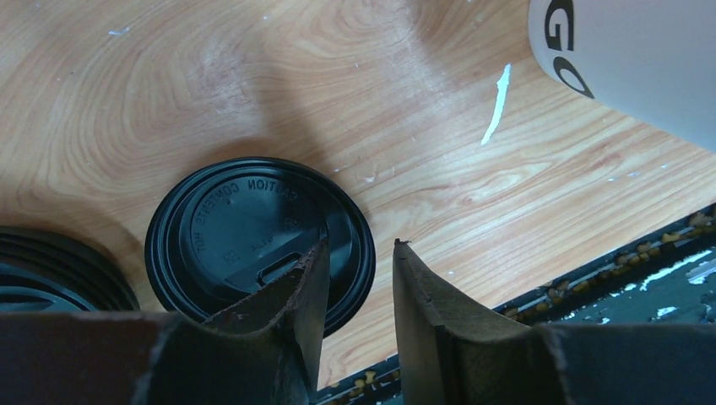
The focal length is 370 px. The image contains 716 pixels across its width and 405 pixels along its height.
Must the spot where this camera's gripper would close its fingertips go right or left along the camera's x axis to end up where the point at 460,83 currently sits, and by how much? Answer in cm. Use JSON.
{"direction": "right", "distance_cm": 4.0}

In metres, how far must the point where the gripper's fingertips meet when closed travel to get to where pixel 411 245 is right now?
0.038

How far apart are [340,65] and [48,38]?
0.319 feet

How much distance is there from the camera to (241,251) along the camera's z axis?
6.30 inches

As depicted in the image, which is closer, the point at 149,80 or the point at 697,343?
the point at 697,343

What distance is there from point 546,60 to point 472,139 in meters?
0.041

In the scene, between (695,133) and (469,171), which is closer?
(695,133)

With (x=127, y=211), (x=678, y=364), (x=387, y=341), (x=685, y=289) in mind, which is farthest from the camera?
(x=685, y=289)

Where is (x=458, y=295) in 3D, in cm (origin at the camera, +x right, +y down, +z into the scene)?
(2.4, 2.3, 9.2)

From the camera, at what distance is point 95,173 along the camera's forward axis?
0.141 meters

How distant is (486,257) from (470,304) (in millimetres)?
110

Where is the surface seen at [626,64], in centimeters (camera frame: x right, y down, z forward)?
(6.8, -3.7, 9.4)

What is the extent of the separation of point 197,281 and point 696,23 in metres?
0.179

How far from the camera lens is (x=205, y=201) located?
0.149 metres

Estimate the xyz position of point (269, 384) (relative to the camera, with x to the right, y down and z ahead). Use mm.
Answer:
(-15, 28, 56)

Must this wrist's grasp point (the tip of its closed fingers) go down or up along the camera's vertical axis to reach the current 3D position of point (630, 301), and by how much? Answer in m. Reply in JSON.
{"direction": "down", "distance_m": 0.042}

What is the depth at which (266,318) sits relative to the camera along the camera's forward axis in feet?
0.245

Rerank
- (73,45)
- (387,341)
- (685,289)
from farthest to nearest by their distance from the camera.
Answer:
1. (685,289)
2. (387,341)
3. (73,45)

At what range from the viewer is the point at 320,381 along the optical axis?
8.39 inches

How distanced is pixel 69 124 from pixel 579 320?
0.279m

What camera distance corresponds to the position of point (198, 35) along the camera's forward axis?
12.6 cm

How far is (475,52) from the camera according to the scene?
0.142 metres

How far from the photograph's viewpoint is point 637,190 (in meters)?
0.185

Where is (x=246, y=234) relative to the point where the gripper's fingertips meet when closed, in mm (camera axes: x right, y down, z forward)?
(-49, -5, 8)

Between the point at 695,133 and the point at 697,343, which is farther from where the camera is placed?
the point at 695,133

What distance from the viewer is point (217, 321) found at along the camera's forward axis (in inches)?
2.89

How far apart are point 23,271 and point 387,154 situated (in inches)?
5.48
